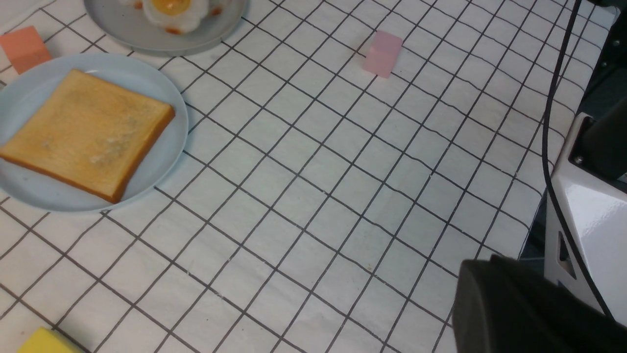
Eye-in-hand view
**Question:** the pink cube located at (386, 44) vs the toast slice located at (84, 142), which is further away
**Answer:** The pink cube is further away.

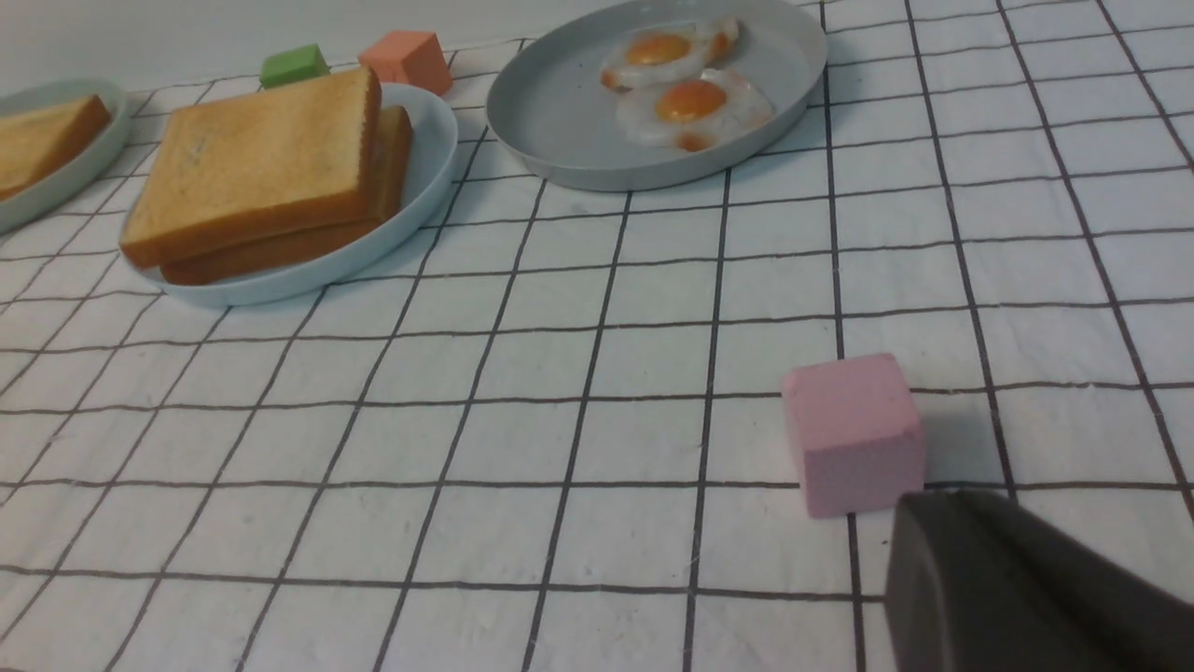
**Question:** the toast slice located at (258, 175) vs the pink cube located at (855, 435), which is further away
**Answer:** The toast slice is further away.

